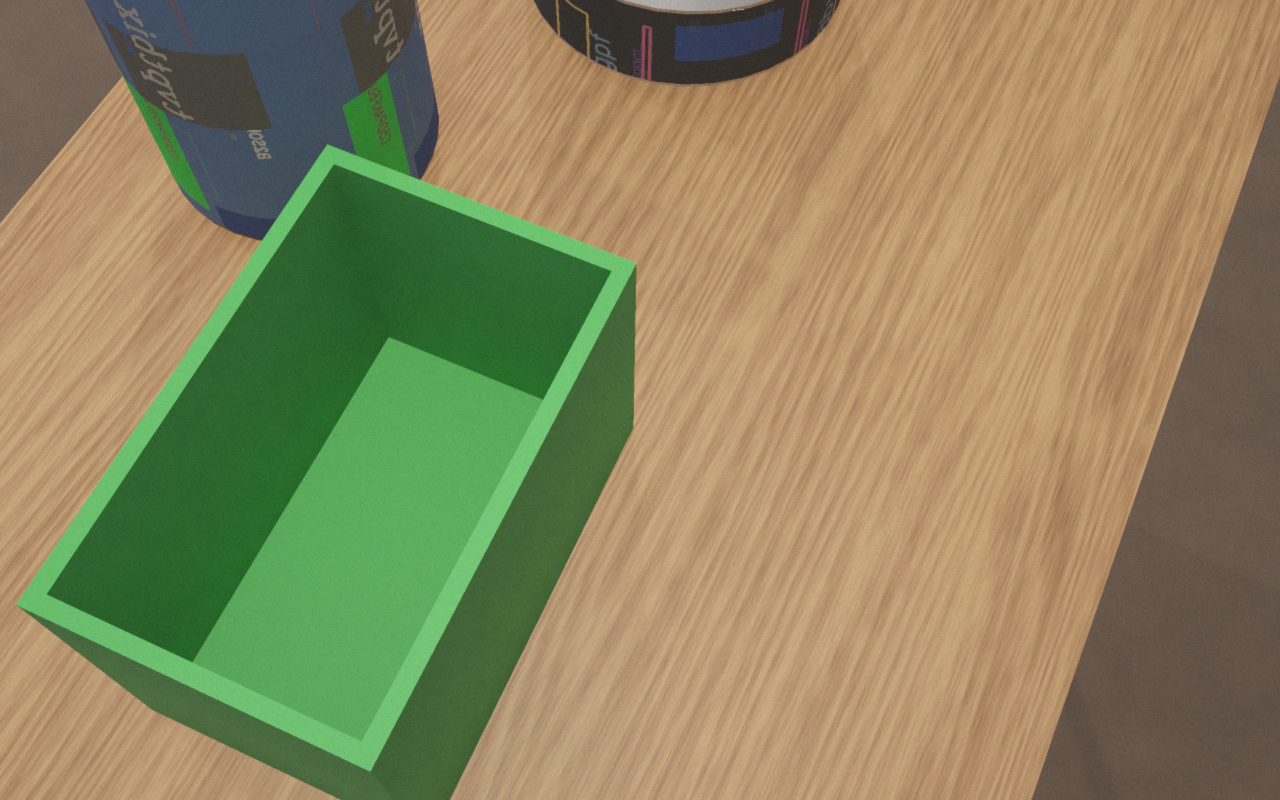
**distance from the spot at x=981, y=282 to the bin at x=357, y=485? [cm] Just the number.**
15.2

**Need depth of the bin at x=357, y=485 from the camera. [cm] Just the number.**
29.2

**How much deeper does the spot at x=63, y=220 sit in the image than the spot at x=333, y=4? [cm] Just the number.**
6.5

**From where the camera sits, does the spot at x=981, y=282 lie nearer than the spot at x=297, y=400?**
no

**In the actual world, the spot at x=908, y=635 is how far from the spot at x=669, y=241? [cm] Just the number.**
10.8

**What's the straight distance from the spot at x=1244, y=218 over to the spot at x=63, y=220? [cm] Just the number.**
75.9

